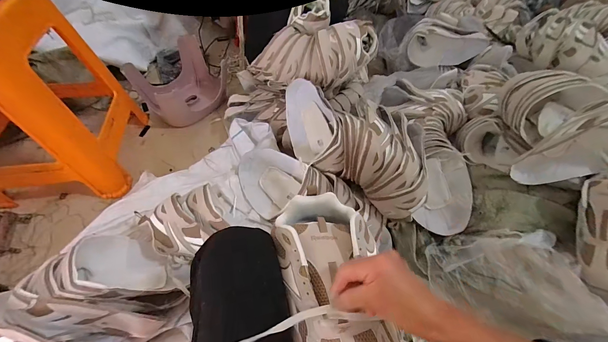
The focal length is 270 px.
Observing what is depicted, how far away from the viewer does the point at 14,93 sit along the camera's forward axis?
0.553 meters

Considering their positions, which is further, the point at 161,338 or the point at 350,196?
the point at 350,196

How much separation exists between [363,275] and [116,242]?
0.591m

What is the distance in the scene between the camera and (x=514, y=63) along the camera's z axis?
0.894 metres

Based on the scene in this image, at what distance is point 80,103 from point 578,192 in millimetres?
1459

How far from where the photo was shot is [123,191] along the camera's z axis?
80.5 cm

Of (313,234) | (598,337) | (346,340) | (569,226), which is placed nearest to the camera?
(346,340)

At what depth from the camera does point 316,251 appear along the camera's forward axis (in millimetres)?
340

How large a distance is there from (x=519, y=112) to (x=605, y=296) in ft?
1.399

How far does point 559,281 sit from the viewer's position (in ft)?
1.794

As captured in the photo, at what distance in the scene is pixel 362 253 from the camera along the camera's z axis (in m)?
0.335

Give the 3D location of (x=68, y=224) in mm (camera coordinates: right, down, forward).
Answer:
(-674, 152, 764)

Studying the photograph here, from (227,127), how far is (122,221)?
420 millimetres

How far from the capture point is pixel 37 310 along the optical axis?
42.7 centimetres

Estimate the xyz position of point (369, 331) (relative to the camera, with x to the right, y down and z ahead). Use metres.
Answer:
(0.073, 0.181, 0.300)

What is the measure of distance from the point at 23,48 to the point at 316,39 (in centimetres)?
64.1

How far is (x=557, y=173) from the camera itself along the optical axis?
615 millimetres

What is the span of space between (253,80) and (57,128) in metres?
0.537

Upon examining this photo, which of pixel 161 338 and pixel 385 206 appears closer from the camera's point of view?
pixel 161 338

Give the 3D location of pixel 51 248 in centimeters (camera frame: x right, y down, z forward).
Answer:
(-68.5, 21.0, 72.3)

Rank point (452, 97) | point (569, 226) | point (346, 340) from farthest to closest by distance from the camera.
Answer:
point (452, 97), point (569, 226), point (346, 340)

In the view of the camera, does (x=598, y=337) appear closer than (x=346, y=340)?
No

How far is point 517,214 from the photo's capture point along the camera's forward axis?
64.6 centimetres
